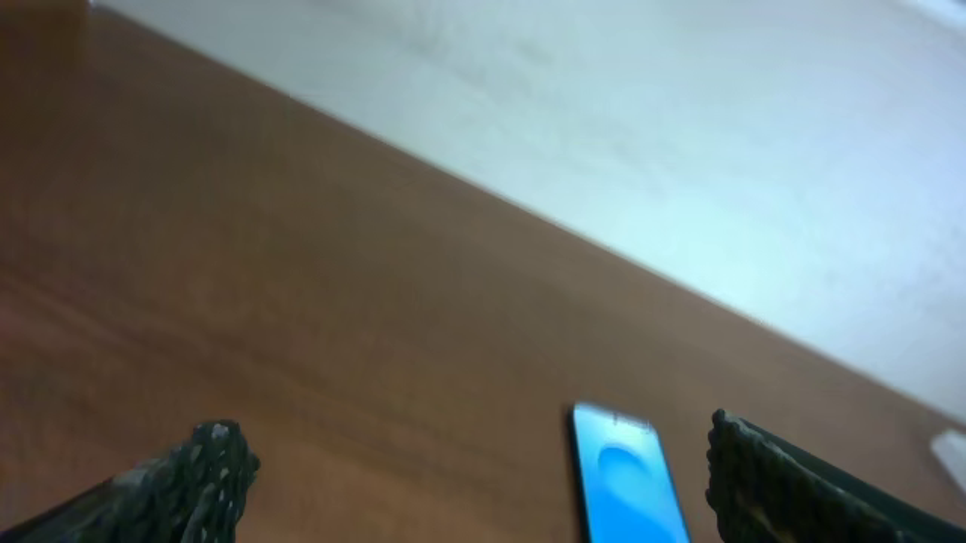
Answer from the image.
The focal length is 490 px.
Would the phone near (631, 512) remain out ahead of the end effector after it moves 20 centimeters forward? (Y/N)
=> N
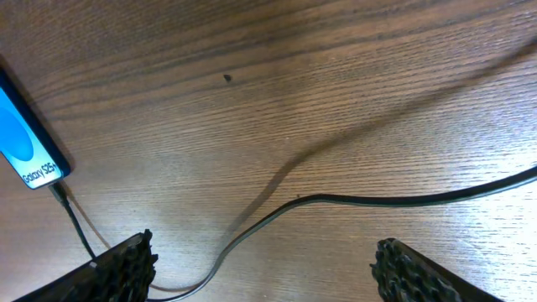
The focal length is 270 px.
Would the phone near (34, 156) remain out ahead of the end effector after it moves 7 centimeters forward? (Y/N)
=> Y
